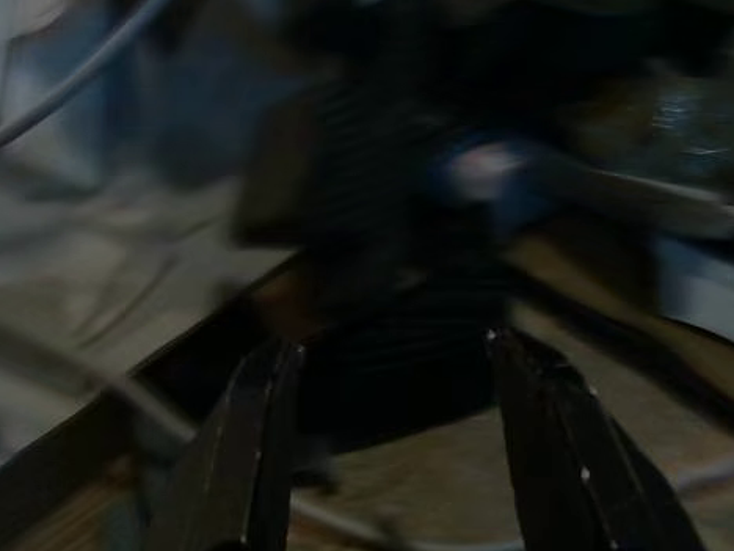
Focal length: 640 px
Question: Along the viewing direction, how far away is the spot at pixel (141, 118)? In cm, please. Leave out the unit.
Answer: 15.6

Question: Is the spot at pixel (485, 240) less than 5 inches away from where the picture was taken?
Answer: No

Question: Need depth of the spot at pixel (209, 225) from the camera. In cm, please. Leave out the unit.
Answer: 16.5

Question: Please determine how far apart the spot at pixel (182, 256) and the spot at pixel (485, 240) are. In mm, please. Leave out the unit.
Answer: 82

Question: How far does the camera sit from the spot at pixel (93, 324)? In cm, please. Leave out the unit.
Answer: 15.3

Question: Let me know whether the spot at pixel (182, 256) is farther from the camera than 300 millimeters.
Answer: No

